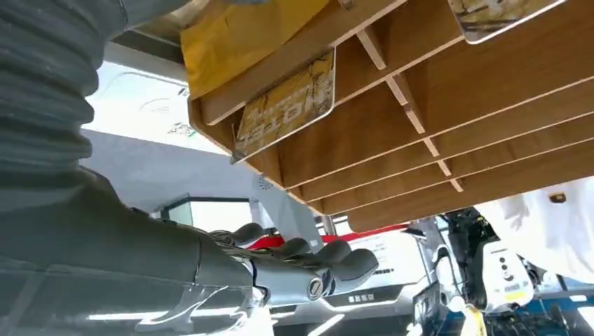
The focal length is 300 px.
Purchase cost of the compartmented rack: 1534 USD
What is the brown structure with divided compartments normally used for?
It is normally used to hold and sort flat items in separate compartments.
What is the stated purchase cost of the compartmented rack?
1534 USD
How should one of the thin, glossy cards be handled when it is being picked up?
It should be held gently by its edges so that it is neither bent nor smudged.
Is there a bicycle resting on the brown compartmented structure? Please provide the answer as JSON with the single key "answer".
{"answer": "no"}
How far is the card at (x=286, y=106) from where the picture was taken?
13 cm.
